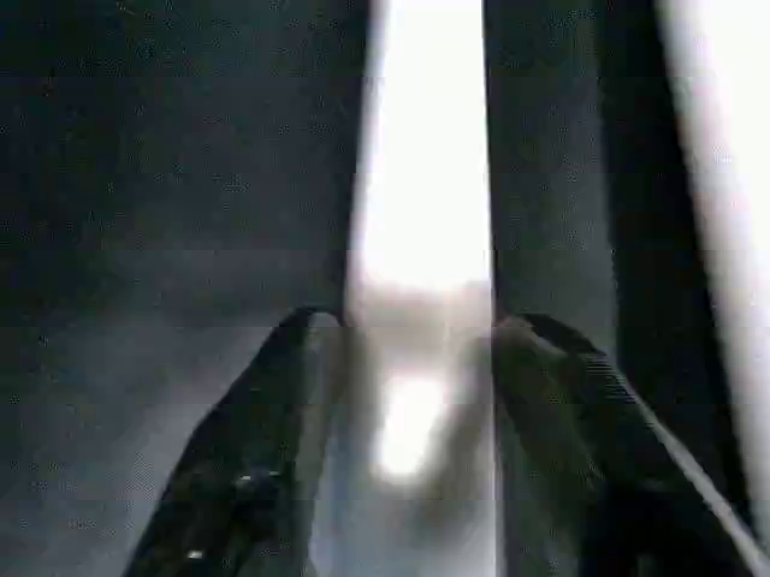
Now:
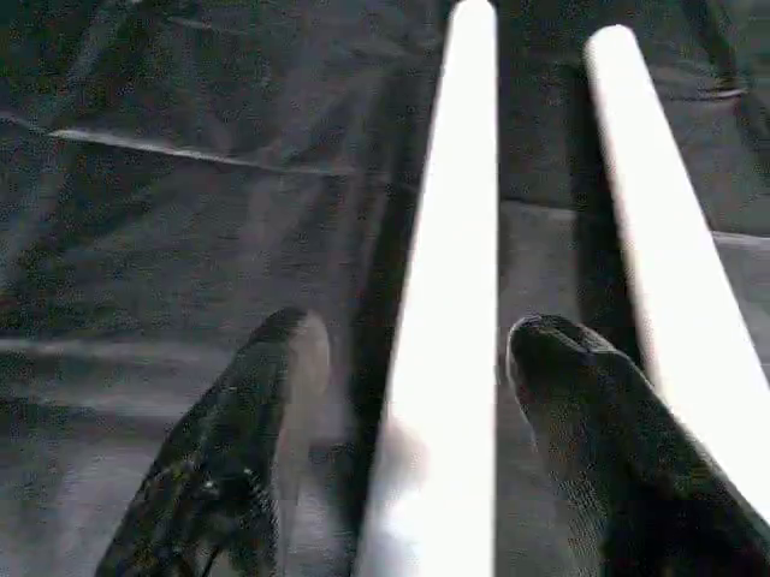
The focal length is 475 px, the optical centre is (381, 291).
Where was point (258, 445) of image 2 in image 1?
on the gripper
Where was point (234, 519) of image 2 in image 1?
on the gripper
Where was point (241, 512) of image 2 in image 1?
on the gripper
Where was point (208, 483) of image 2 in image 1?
on the gripper
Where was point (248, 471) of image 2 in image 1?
on the gripper
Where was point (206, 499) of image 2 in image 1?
on the gripper
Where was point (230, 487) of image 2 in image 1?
on the gripper
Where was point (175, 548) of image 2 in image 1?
on the gripper
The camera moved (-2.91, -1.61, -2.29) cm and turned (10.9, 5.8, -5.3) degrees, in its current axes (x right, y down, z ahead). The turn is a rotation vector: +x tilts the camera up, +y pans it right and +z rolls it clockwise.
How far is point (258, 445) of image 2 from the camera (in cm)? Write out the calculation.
In image 1: it moves with the camera, so can't triangulate
Estimated depth: about 6.2 cm
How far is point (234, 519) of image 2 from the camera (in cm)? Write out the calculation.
In image 1: it moves with the camera, so can't triangulate
Estimated depth: about 5.8 cm
